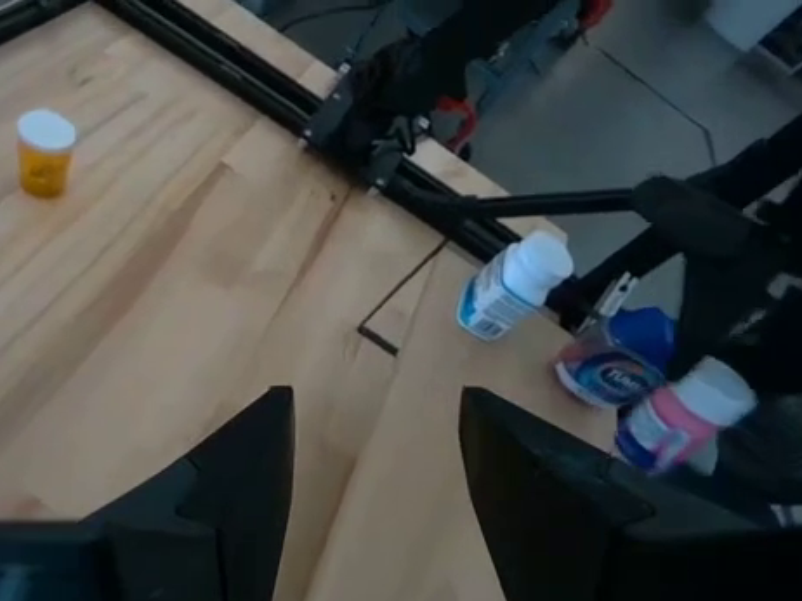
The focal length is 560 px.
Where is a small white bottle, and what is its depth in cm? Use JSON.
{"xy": [506, 292], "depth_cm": 41.5}
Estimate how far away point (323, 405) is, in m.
0.530
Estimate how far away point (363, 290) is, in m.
0.633
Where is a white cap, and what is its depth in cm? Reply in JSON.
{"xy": [46, 131], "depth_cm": 47.0}
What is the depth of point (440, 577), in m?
0.328
